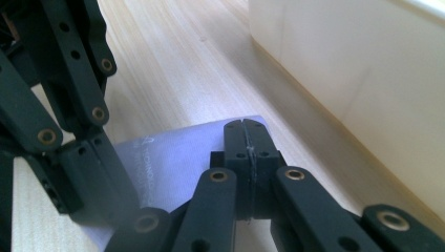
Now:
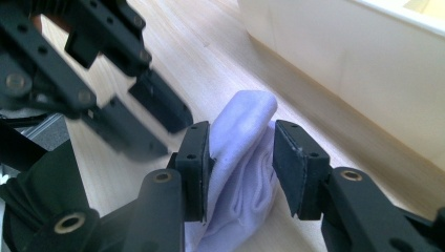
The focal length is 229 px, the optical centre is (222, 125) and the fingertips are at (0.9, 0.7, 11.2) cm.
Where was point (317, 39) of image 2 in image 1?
[335, 51]
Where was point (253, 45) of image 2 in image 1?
[254, 50]
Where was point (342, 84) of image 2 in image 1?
[351, 109]
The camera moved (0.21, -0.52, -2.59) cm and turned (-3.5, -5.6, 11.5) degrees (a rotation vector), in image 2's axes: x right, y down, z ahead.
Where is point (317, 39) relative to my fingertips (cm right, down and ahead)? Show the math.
In image 1: (335, 51)
Lens distortion: small
Corrected for the turn = (335, 51) rotated by (3.5, 5.6, -11.5) degrees = (347, 6)
Shift in y = 6 - 39 = -33 px
Pixels from centre = 6 - 125 = -119 px
Depth = (focal length * move down - pixels from centre * move ahead) / shift = (229 * (-0.52) - (-119) * (-2.59)) / (-33) = (-119.08 - 308.21) / (-33) = -427.29 / (-33) = 12.9 cm
Right of the camera = (x - centre x) * depth / focal length = (317 - 222) * 12.9 / 229 = 5.4 cm
Down from the camera = (y - centre y) * depth / focal length = (39 - 125) * 12.9 / 229 = -4.8 cm
From the fingertips = (right, down, depth) - fingertips = (5.4, -4.8, 12.9) - (0.9, 0.7, 11.2) = (4.5, -5.5, 1.7) cm
Between the fingers? no
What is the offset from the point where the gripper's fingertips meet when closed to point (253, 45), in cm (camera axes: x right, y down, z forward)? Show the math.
In image 1: (254, 50)
Lens distortion: small
Corrected for the turn = (254, 50) rotated by (3.5, 5.6, -11.5) degrees = (260, 26)
Shift in y = 26 - 45 = -19 px
Pixels from centre = 26 - 125 = -99 px
Depth = (focal length * move down - pixels from centre * move ahead) / shift = (229 * (-0.52) - (-99) * (-2.59)) / (-19) = (-119.08 - 256.41) / (-19) = -375.49 / (-19) = 19.8 cm
Right of the camera = (x - centre x) * depth / focal length = (253 - 222) * 19.8 / 229 = 2.7 cm
Down from the camera = (y - centre y) * depth / focal length = (45 - 125) * 19.8 / 229 = -6.9 cm
From the fingertips = (right, down, depth) - fingertips = (2.7, -6.9, 19.8) - (0.9, 0.7, 11.2) = (1.8, -7.6, 8.6) cm
Between the fingers? no
